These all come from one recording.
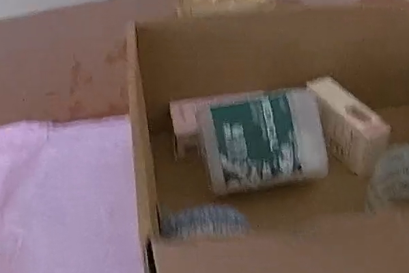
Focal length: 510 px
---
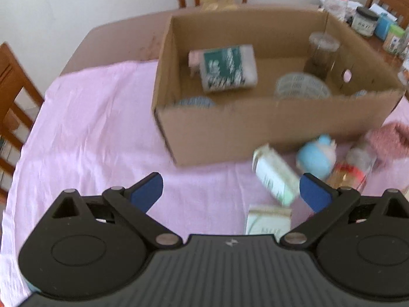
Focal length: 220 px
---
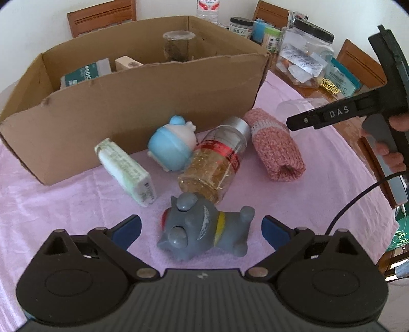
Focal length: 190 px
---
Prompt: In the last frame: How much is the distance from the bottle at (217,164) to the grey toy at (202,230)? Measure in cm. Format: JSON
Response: {"value_cm": 5.7}

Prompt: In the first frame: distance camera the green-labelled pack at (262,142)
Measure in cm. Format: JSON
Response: {"value_cm": 33.7}

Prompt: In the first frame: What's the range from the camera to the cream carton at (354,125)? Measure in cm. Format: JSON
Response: {"value_cm": 35.8}

